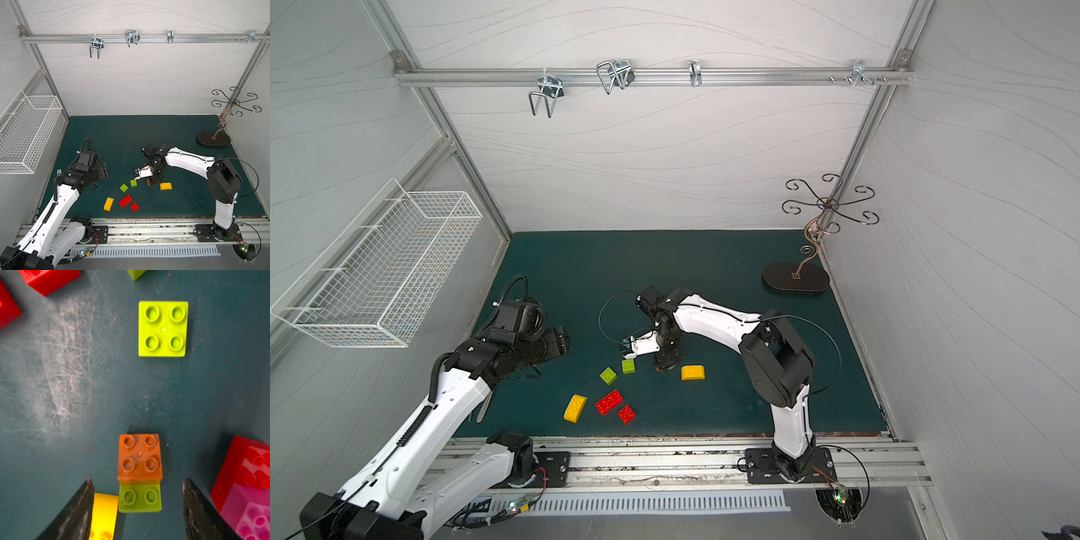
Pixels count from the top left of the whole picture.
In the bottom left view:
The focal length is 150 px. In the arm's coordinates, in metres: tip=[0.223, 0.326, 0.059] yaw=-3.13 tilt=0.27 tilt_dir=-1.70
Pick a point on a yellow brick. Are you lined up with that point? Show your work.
Yellow brick: at (104, 511)
Where the gripper would land: (133, 477)
Gap right in the picture ~ -0.026 m
Gap up in the picture ~ -0.055 m
Picture right, in the arm's axes = (cos(yaw), sin(yaw)) = (cos(-3.13), sin(-3.13)) = (-1.000, -0.012)
Picture up, in the arm's axes = (-sin(yaw), cos(yaw)) = (0.012, -1.000)
Move = gap right * picture right + gap up * picture up = -0.026 * (-1.000, -0.012) + (-0.055) * (0.012, -1.000) = (0.025, 0.055) m
Goal = tip + move = (0.223, 0.326) + (0.025, 0.055) = (0.248, 0.381) m
Length of the move = sqrt(0.025**2 + 0.055**2) = 0.060 m
Lined up (within 0.02 m)? 0.060 >= 0.02, so no
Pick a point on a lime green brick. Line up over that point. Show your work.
Lime green brick: at (139, 498)
Where the gripper would land: (133, 477)
Gap right in the picture ~ 0.005 m
Gap up in the picture ~ -0.015 m
Picture right, in the arm's axes = (cos(yaw), sin(yaw)) = (cos(-3.13), sin(-3.13)) = (-1.000, -0.012)
Picture up, in the arm's axes = (-sin(yaw), cos(yaw)) = (0.012, -1.000)
Move = gap right * picture right + gap up * picture up = 0.005 * (-1.000, -0.012) + (-0.015) * (0.012, -1.000) = (-0.005, 0.015) m
Goal = tip + move = (0.223, 0.326) + (-0.005, 0.015) = (0.218, 0.341) m
Length of the move = sqrt((-0.005)**2 + 0.015**2) = 0.016 m
Already lined up (within 0.02 m)? 0.016 < 0.02, so yes
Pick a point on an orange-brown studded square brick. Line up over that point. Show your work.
Orange-brown studded square brick: at (139, 457)
Where the gripper would land: (133, 477)
Gap right in the picture ~ 0.006 m
Gap up in the picture ~ 0.009 m
Picture right, in the arm's axes = (cos(yaw), sin(yaw)) = (cos(-3.13), sin(-3.13)) = (-1.000, -0.012)
Picture up, in the arm's axes = (-sin(yaw), cos(yaw)) = (0.012, -1.000)
Move = gap right * picture right + gap up * picture up = 0.006 * (-1.000, -0.012) + 0.009 * (0.012, -1.000) = (-0.006, -0.009) m
Goal = tip + move = (0.223, 0.326) + (-0.006, -0.009) = (0.217, 0.317) m
Length of the move = sqrt((-0.006)**2 + (-0.009)**2) = 0.011 m
Already lined up (within 0.02 m)? 0.011 < 0.02, so yes
